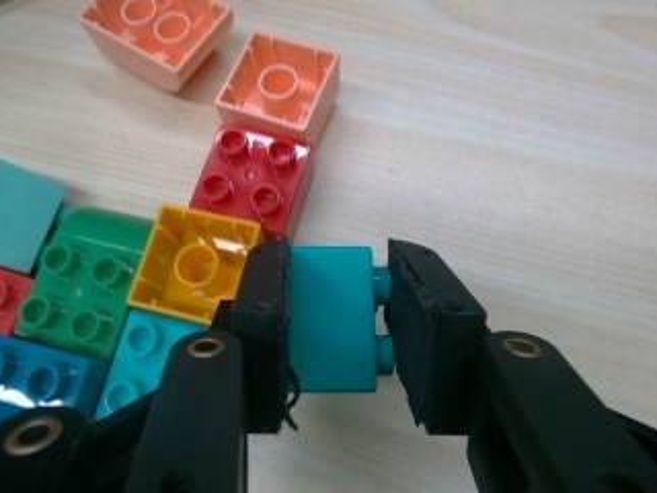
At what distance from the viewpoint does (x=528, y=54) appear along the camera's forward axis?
0.175 m

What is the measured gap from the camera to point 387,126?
0.166 metres

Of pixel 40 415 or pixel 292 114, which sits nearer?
pixel 40 415

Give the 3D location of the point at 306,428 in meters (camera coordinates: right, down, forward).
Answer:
(-0.007, 0.055, 0.135)

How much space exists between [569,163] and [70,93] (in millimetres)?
192

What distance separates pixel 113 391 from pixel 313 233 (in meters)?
0.078

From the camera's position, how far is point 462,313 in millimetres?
73

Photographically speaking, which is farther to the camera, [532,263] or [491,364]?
[532,263]

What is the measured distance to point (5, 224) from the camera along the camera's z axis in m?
0.134

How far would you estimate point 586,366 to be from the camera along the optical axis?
13.9 cm

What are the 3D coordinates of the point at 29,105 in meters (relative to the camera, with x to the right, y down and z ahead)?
(-0.121, -0.057, 0.172)

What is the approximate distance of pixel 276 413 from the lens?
7.6 cm

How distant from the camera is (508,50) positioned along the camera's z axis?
175 mm

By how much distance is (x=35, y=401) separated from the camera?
10.8 cm

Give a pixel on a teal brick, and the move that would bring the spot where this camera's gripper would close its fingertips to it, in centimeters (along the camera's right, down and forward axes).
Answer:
[331,313], offset (-0.1, 0.8, -1.8)

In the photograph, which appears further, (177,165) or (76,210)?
(177,165)

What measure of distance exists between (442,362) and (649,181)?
12.9cm

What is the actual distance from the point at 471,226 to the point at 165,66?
117 mm
